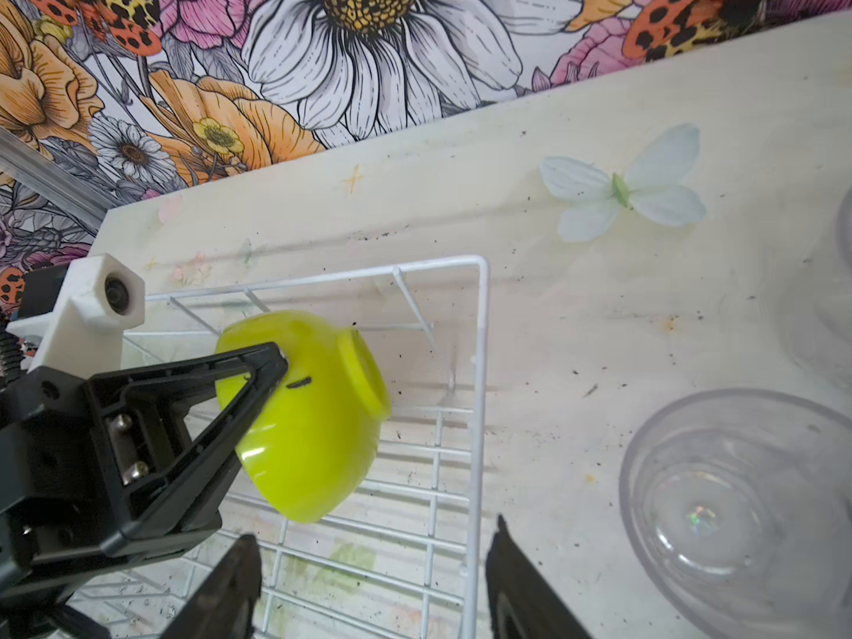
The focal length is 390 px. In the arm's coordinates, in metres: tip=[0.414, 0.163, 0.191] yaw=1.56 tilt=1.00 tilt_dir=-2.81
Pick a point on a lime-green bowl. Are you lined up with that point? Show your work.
Lime-green bowl: pixel (313, 434)
Where the gripper would land if lowered straight down: (506, 541)
Gap right in the image ≈ -0.051 m
Gap up in the image ≈ 0.041 m
Image right, in the arm's axes = (cos(yaw), sin(yaw)) = (cos(1.56), sin(1.56)) = (0.011, 1.000)
Image up, in the arm's axes = (-sin(yaw), cos(yaw)) = (-1.000, 0.011)
Move = gap right × image right + gap up × image up = -0.051 × (0.011, 1.000) + 0.041 × (-1.000, 0.011) = (-0.042, -0.051) m
Goal = tip + move = (0.414, 0.163) + (-0.042, -0.051) = (0.372, 0.112) m
Length of the move = √((-0.042)² + (-0.051)²) = 0.066 m
Lined up (within 0.02 m)? 0.066 ≥ 0.02, so no
